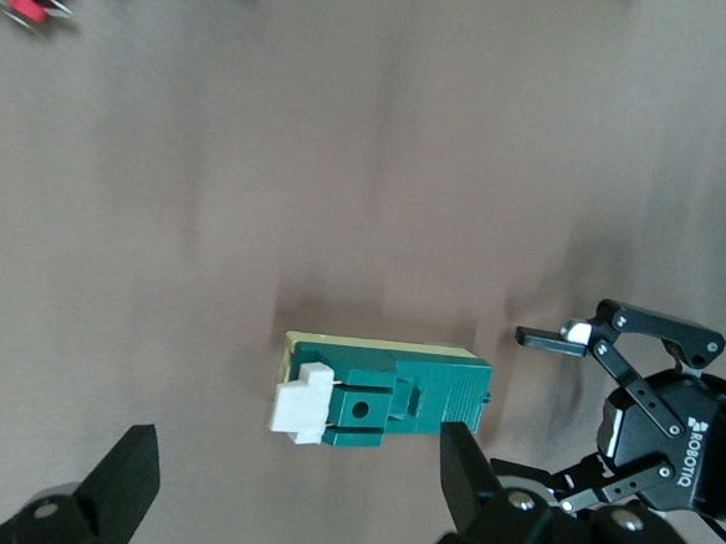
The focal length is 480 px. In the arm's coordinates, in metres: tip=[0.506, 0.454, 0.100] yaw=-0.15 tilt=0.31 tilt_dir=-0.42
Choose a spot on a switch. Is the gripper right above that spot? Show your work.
Switch: at (384, 396)
Spot straight below the gripper: (254, 335)
Error right in the image ≈ 0.056 m
Error up in the image ≈ -0.022 m
Image right, in the arm's axes = (cos(yaw), sin(yaw)) = (cos(-0.15), sin(-0.15)) = (0.989, -0.149)
Image up, in the arm's axes = (-sin(yaw), cos(yaw)) = (0.149, 0.989)
Move = error right × image right + error up × image up = 0.056 × (0.989, -0.149) + (-0.022) × (0.149, 0.989) = (0.052, -0.030) m
New position = tip + move = (0.506, 0.454) + (0.052, -0.030) = (0.558, 0.424) m
Length of the move = √(0.052² + (-0.030)²) = 0.060 m
Lined up (within 0.02 m)? 0.060 ≥ 0.02, so no
